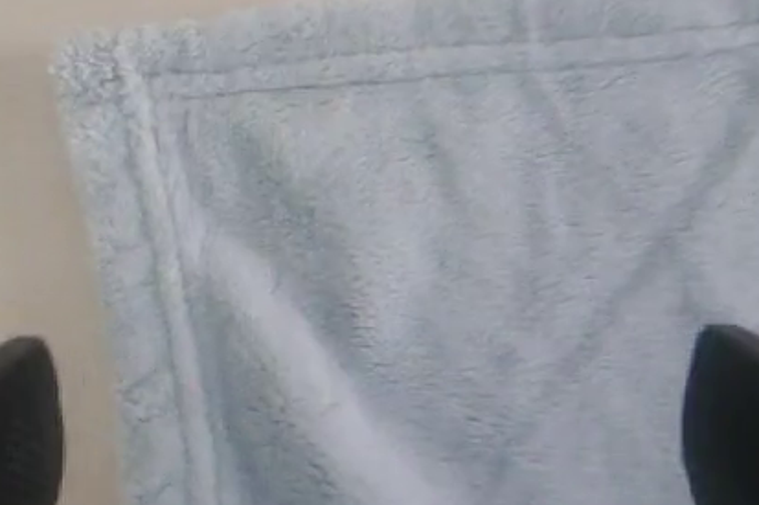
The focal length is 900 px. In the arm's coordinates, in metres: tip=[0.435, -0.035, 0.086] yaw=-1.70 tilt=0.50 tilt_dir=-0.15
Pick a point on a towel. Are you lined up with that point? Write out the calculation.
Towel: at (423, 234)
Where the gripper would land: (374, 389)
Error right in the picture ~ 0.012 m
Error up in the picture ~ 0.038 m
Picture right, in the arm's axes = (cos(yaw), sin(yaw)) = (cos(-1.70), sin(-1.70)) = (-0.129, -0.992)
Picture up, in the arm's axes = (-sin(yaw), cos(yaw)) = (0.992, -0.129)
Move = error right * picture right + error up * picture up = 0.012 * (-0.129, -0.992) + 0.038 * (0.992, -0.129) = (0.036, -0.017) m
Goal = tip + move = (0.435, -0.035) + (0.036, -0.017) = (0.471, -0.052) m
Distance to move = sqrt(0.036**2 + (-0.017)**2) = 0.040 m
Lined up (within 0.02 m)? 0.040 >= 0.02, so no
